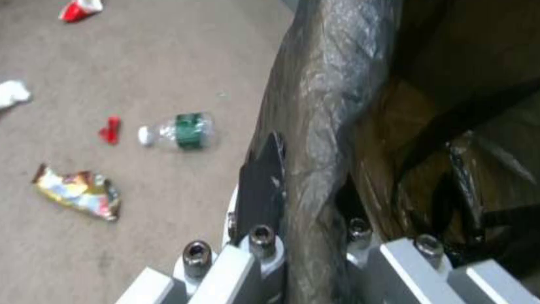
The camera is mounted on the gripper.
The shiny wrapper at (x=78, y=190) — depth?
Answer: 65.4 cm
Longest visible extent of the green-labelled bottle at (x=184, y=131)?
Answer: 17.7 cm
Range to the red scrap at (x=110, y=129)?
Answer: 76.0 cm
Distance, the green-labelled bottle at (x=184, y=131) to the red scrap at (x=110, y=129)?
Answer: 20.5 cm
